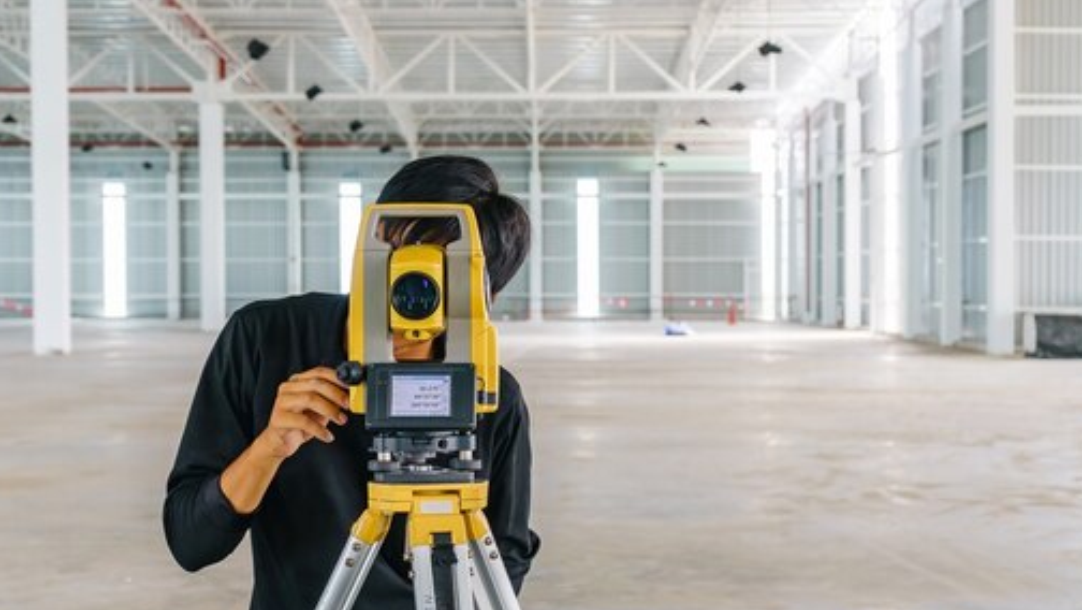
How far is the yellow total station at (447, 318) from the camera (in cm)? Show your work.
Opposite edges: (474, 218), (474, 410)
Actual size ≈ 26.8 cm
Apparent size = 410 − 218 = 192 px
Focal length ≈ 1560 px
Depth = focal length × actual size ÷ apparent size = 1560 × 26.8 ÷ 192 = 217.8 cm
